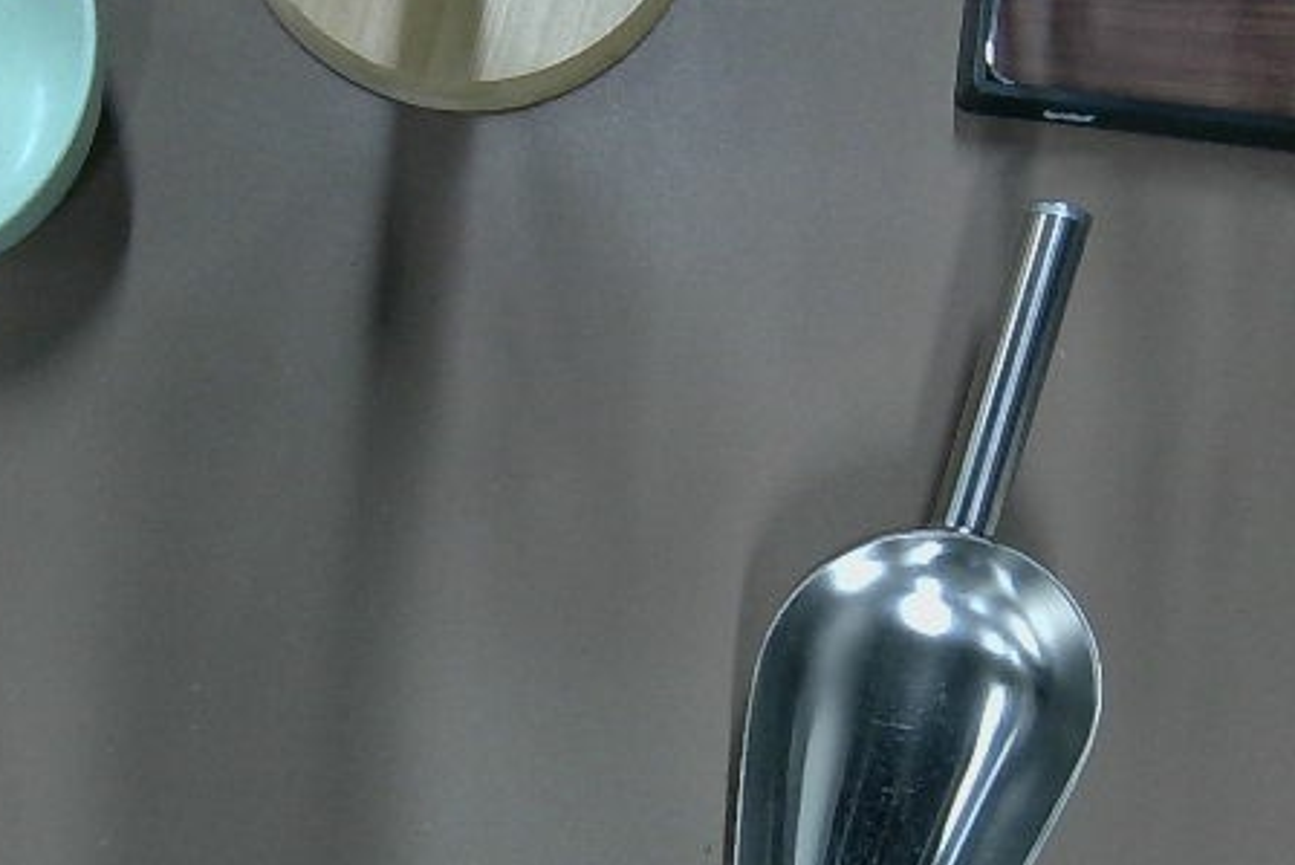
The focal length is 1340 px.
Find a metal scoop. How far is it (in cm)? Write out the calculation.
Pixel: (920, 718)
Endpoints: (846, 555), (1099, 681)
Apparent span = sqrt((1099 - 846)^2 + (681 - 555)^2) = 283 px
Physical span: about 7.9 cm
Depth = focal length * physical span / apparent span = 1340 * 7.9 / 283 = 37.4 cm
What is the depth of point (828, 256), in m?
0.420
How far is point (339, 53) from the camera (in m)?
0.412
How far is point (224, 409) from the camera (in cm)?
41.4
